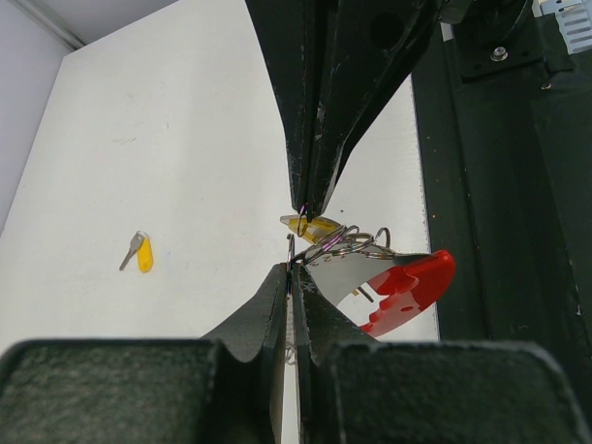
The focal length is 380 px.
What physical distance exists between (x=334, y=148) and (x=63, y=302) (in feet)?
1.725

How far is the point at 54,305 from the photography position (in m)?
0.516

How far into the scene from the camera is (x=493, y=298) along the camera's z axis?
0.293 meters

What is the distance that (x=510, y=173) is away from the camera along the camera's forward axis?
1.054 feet

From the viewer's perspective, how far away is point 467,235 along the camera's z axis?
32.1 cm

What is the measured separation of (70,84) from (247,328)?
0.840 metres

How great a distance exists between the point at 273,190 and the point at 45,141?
534 millimetres

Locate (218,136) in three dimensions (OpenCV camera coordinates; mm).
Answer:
(-102, -112, 499)

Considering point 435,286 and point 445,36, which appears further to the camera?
point 445,36

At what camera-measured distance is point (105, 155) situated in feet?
1.962

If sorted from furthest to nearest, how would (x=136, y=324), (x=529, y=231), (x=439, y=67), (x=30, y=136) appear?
(x=30, y=136)
(x=136, y=324)
(x=439, y=67)
(x=529, y=231)

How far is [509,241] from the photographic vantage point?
30.2 cm

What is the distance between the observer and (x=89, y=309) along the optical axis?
48.3 centimetres

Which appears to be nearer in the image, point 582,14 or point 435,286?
point 435,286

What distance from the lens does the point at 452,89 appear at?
0.376m

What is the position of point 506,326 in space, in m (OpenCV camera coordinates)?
(0.158, 0.078, 0.282)

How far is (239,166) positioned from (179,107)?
17.4 cm
